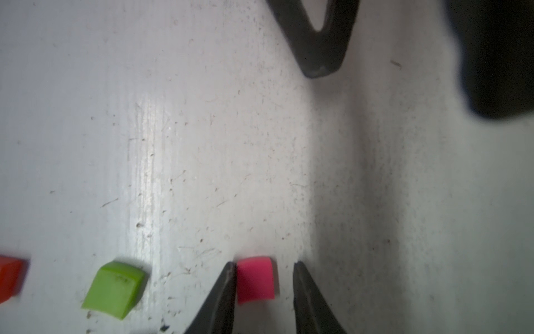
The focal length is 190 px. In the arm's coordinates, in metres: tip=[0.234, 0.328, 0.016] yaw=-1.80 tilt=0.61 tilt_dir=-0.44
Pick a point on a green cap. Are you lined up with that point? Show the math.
Green cap: at (115, 289)
Where the gripper would land, going straight down: (266, 272)
Error right in the image ≈ -0.069 m
Error up in the image ≈ -0.004 m
Image right, in the arm's axes = (cos(yaw), sin(yaw)) = (cos(-1.80), sin(-1.80)) = (-0.227, -0.974)
Image up, in the arm's axes = (-sin(yaw), cos(yaw)) = (0.974, -0.227)
Move = error right × image right + error up × image up = -0.069 × (-0.227, -0.974) + (-0.004) × (0.974, -0.227) = (0.012, 0.068) m
Target = tip + move = (0.234, 0.328) + (0.012, 0.068) = (0.246, 0.396) m
Length of the move = √(0.012² + 0.068²) = 0.069 m
Lined up (within 0.02 m)? 0.069 ≥ 0.02, so no
